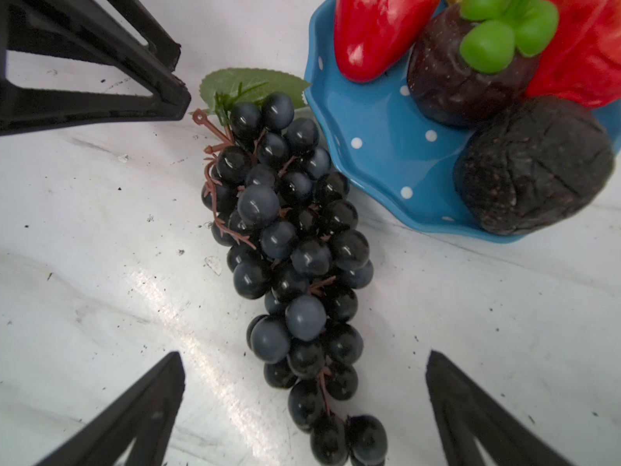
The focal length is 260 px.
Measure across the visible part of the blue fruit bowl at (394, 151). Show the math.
Real span ≈ 15.0 cm
Opposite edges: (309, 35), (477, 238)
Span in the image = √((477 - 309)² + (238 - 35)²) = 264 px
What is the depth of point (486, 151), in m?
0.12
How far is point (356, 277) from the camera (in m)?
0.13
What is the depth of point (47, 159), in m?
0.18
